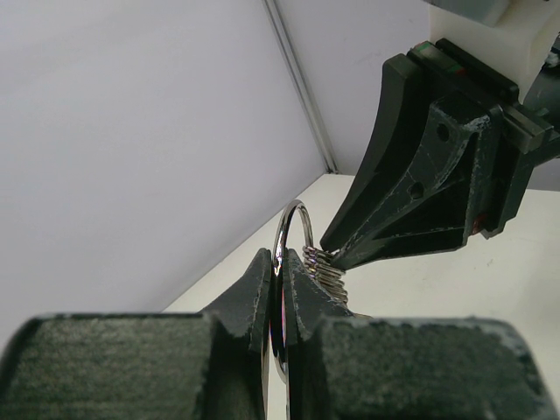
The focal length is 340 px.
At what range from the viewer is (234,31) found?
80.6 cm

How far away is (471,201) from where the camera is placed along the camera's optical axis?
0.169 meters

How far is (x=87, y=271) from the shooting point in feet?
2.254

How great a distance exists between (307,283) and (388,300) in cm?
48.3

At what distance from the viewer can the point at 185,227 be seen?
80.2 centimetres

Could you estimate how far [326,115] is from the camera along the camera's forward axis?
37.52 inches

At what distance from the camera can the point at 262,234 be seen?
0.872 metres

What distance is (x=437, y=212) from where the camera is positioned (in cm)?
19.4

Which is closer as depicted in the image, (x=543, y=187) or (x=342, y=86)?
(x=543, y=187)

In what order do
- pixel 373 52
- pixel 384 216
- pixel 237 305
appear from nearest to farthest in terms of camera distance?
1. pixel 237 305
2. pixel 384 216
3. pixel 373 52

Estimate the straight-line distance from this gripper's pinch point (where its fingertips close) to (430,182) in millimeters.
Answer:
77

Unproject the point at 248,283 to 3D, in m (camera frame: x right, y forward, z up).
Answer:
(-0.010, 0.102, -0.021)

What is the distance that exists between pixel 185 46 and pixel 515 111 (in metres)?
0.752

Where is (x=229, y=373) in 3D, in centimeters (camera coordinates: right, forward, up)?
(-0.5, 3.7, -1.7)

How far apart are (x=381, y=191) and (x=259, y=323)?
0.482 feet

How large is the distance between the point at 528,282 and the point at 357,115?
1.819 feet

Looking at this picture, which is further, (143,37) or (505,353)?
(143,37)

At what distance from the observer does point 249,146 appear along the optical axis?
88.0 centimetres

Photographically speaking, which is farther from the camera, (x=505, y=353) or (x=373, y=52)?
(x=373, y=52)

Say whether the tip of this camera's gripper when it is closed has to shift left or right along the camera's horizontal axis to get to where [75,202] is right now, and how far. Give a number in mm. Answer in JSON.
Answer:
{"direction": "left", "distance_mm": 395}

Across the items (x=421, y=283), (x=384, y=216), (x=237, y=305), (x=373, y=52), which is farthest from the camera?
(x=373, y=52)

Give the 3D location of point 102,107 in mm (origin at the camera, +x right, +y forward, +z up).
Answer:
(-345, 661, 207)

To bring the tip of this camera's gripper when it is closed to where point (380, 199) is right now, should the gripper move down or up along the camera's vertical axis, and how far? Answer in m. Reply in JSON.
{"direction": "up", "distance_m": 0.026}

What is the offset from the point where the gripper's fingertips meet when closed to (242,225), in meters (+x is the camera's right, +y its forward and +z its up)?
(-0.098, 0.750, -0.013)

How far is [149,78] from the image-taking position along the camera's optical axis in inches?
27.81

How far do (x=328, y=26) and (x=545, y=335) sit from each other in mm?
719
